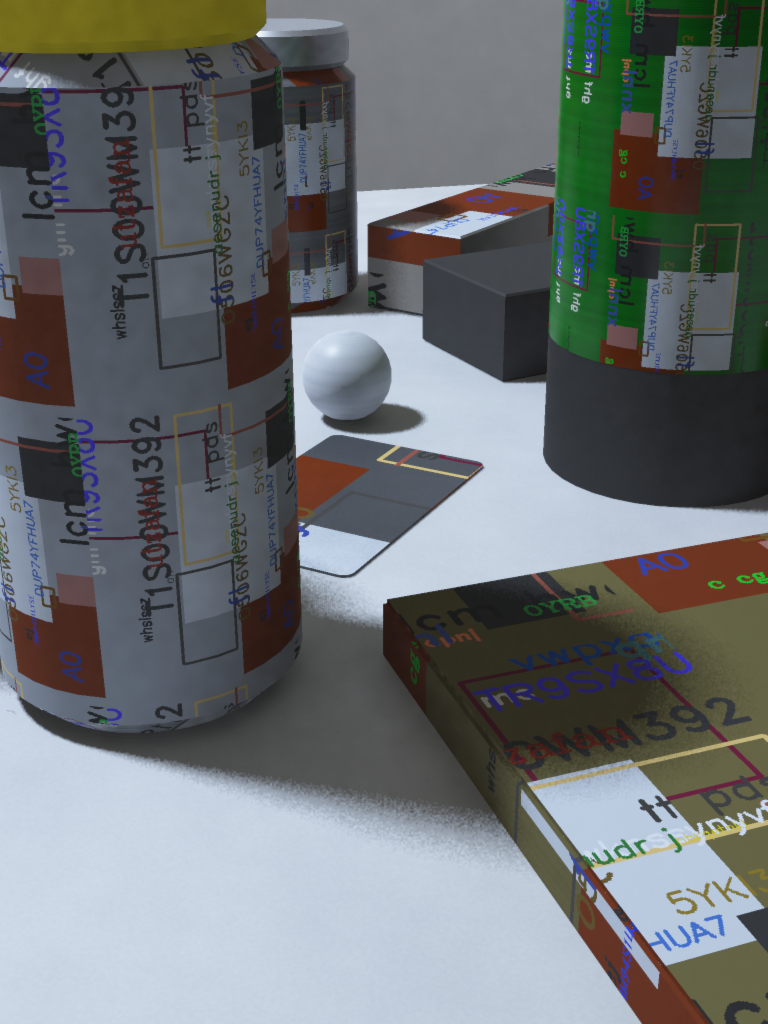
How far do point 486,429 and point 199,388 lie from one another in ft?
0.670

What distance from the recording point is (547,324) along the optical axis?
0.490 meters

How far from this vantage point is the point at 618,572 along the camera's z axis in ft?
1.062

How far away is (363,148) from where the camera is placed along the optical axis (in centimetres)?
307.4

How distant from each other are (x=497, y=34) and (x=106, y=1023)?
9.457 feet

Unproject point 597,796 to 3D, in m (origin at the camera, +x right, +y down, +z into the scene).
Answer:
(0.038, 0.051, 0.244)

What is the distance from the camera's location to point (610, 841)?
23.3 centimetres

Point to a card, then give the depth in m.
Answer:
[367,498], 0.397 m

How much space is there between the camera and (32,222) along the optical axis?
239 mm

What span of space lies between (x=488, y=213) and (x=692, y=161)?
232 millimetres

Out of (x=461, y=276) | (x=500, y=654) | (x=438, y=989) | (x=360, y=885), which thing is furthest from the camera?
(x=461, y=276)

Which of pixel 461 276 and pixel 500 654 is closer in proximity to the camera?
pixel 500 654

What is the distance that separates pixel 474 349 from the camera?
19.80 inches

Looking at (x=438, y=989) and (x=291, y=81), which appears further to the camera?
(x=291, y=81)

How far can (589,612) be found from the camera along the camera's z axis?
30.6 centimetres

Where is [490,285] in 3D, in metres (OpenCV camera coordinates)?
(0.038, -0.081, 0.488)

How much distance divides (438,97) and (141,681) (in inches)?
112.35

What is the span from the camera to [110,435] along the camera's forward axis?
255 millimetres
